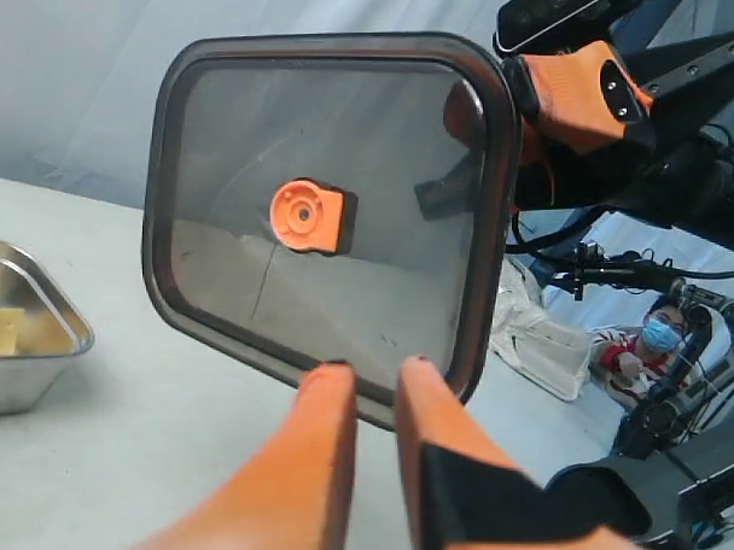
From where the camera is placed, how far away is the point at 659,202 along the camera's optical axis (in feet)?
1.235

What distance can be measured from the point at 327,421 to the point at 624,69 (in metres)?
0.241

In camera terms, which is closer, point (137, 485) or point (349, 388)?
point (349, 388)

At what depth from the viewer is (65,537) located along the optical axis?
14.60 inches

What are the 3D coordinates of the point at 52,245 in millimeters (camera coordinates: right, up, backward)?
(-349, 33, -668)

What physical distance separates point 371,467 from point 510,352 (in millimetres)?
1096

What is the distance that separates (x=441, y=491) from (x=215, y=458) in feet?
1.589

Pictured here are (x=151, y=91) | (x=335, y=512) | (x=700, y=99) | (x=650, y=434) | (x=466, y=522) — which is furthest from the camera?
(x=650, y=434)

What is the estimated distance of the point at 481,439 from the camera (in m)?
0.087

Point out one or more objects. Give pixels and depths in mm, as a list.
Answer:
- person (653,334): 2090 mm

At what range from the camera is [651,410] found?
57.15 inches

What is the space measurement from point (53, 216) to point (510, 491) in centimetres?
77.6

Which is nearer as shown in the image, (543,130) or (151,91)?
(543,130)

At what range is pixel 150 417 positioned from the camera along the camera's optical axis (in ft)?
1.689

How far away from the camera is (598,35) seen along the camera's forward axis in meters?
0.344

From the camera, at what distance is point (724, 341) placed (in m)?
1.528

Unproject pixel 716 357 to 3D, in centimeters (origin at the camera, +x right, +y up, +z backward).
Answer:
(86.1, -20.3, -148.6)

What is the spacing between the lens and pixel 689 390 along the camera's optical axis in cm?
143.4
